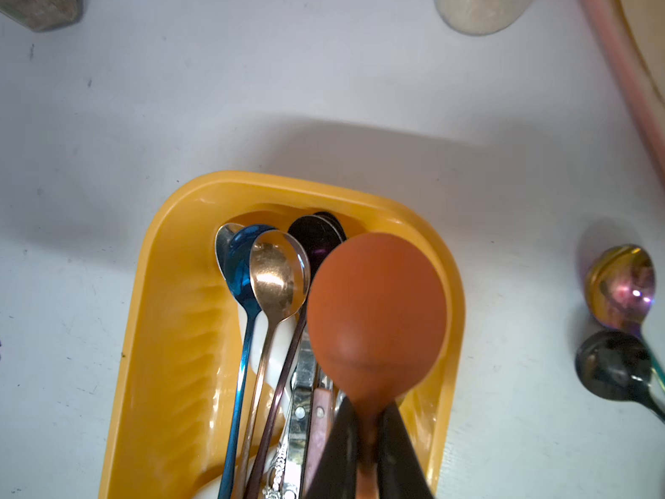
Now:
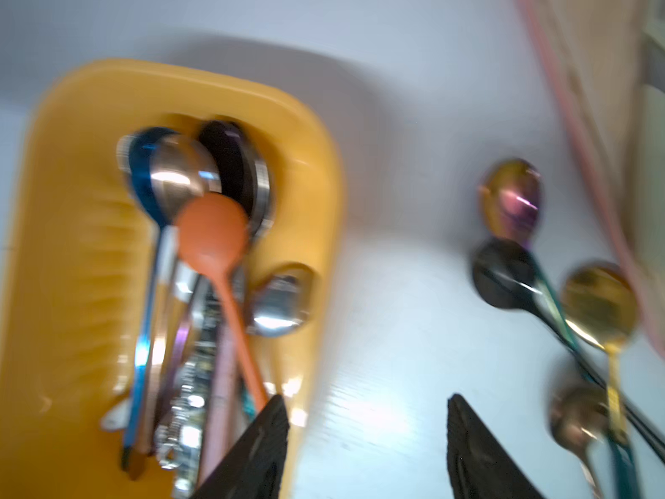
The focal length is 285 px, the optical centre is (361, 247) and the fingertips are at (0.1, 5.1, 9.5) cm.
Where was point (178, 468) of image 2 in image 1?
out of view
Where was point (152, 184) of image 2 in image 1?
[250, 279]
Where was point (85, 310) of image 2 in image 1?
[179, 397]
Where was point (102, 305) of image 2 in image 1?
[192, 388]
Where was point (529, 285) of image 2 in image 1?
[644, 379]
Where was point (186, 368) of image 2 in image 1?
[276, 457]
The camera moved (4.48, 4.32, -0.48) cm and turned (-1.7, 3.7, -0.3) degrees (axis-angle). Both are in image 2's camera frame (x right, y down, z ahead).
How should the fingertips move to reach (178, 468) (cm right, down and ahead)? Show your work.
Same point in image 1: out of view, so can't triangulate
Estimated depth ≈ 17.5 cm
Right of the camera ≈ -11.3 cm
Down from the camera ≈ 12.7 cm
Offset = (right, down, depth) − fingertips = (-11.3, 12.7, 17.5) − (0.1, 5.1, 9.5) = (-11.4, 7.6, 8.0) cm
Between the fingers? no
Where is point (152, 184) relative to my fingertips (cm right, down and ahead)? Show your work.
Same point in image 1: (250, 279)
Lens distortion: small, but non-square pixels can throw off triangulation
Estimated depth ≈ 15.7 cm
Right of the camera ≈ -11.6 cm
Down from the camera ≈ -3.3 cm
Offset = (right, down, depth) − fingertips = (-11.6, -3.3, 15.7) − (0.1, 5.1, 9.5) = (-11.7, -8.4, 6.2) cm
Between the fingers? no
